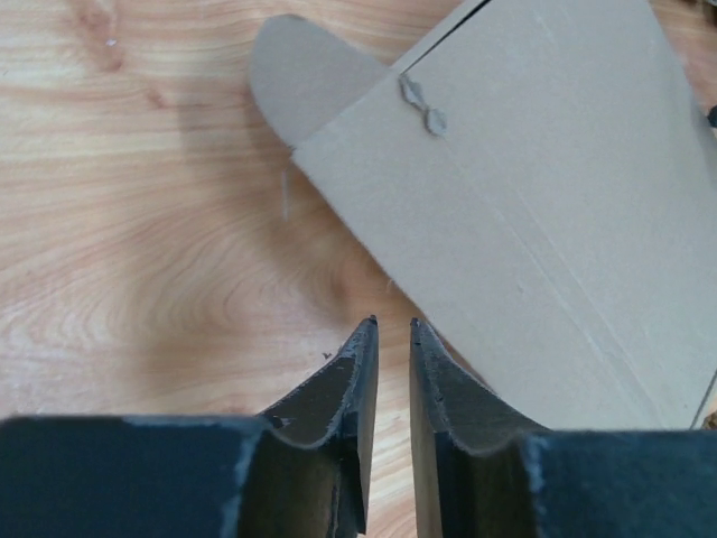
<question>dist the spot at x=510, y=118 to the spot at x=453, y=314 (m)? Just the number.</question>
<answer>0.095</answer>
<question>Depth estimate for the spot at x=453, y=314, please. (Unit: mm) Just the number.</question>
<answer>195</answer>
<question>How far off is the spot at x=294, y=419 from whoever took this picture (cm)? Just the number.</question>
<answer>7.7</answer>
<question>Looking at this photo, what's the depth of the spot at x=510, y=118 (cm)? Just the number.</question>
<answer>21.6</answer>
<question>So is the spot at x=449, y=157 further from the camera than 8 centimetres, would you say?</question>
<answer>Yes</answer>
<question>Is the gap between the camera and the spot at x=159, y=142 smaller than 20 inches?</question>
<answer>Yes</answer>
